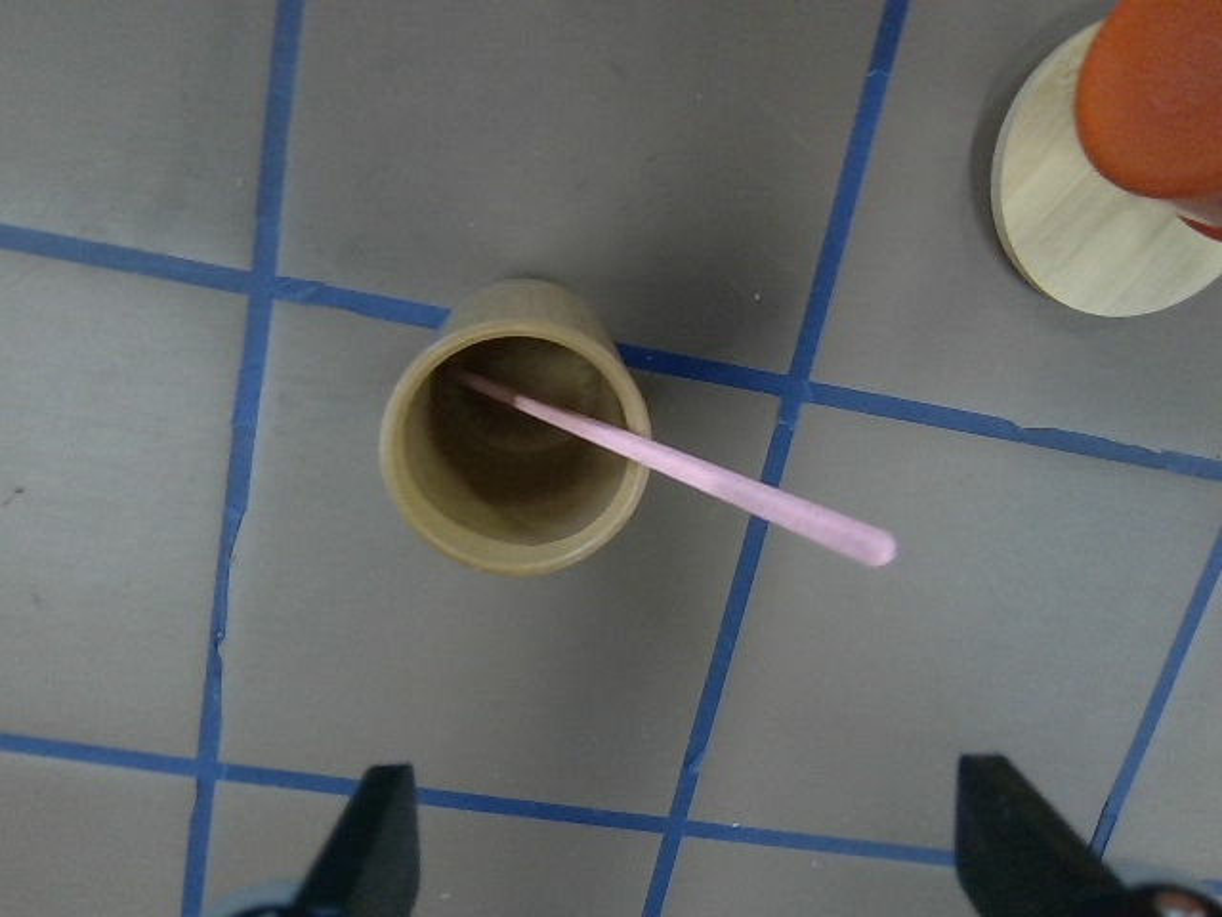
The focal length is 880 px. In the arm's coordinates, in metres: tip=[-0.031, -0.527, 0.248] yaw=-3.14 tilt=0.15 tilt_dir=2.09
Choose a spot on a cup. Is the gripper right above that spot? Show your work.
Cup: pixel (516, 497)
Going straight down, the gripper lands at: (600, 462)
Offset right in the picture ~ -0.036 m
Offset up in the picture ~ 0.004 m
Picture right, in the arm's axes = (cos(yaw), sin(yaw)) = (cos(-3.14), sin(-3.14)) = (-1.000, -0.002)
Picture up, in the arm's axes = (-sin(yaw), cos(yaw)) = (0.002, -1.000)
Move = offset right * picture right + offset up * picture up = -0.036 * (-1.000, -0.002) + 0.004 * (0.002, -1.000) = (0.036, -0.004) m
Target = tip + move = (-0.031, -0.527) + (0.036, -0.004) = (0.005, -0.531) m
Length of the move = sqrt(0.036**2 + (-0.004)**2) = 0.036 m
Lined up (within 0.02 m)? 0.036 >= 0.02, so no
